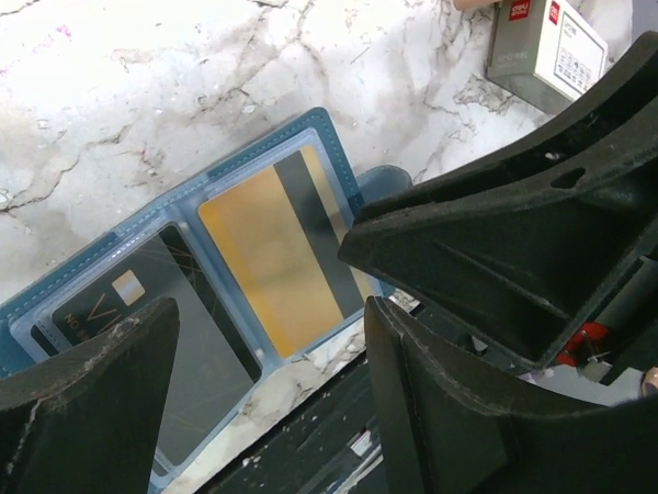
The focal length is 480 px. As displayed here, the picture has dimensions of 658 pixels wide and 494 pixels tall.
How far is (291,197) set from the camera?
199mm

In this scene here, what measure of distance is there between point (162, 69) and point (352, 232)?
94mm

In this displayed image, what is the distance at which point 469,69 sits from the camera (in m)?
0.315

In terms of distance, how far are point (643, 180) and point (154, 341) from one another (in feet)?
0.456

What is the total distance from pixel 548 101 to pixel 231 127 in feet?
0.870

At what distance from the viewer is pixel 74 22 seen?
15.1cm

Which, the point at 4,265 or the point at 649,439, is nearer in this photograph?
the point at 649,439

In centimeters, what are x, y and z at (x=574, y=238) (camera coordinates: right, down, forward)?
(7.6, -0.3, 15.4)

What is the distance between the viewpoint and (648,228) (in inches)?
5.30

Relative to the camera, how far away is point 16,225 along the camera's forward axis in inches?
5.83

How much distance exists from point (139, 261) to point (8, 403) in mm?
105

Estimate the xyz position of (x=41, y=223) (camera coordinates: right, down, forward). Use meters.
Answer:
(-0.097, -0.008, 0.153)

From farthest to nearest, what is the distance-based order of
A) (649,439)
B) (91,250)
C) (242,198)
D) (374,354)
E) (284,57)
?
(284,57)
(242,198)
(91,250)
(374,354)
(649,439)

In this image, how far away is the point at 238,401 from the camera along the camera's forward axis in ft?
0.686

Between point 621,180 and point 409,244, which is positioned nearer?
point 621,180

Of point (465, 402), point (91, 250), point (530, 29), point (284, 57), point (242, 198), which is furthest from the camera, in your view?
point (530, 29)

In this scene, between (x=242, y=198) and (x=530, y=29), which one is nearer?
(x=242, y=198)

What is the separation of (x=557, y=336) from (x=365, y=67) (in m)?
0.161

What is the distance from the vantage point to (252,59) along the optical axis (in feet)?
0.661

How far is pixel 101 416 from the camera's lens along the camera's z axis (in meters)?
0.084

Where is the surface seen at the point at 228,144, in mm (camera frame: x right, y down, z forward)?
(-43, -43, 199)

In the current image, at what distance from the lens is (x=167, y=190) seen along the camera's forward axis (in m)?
0.182
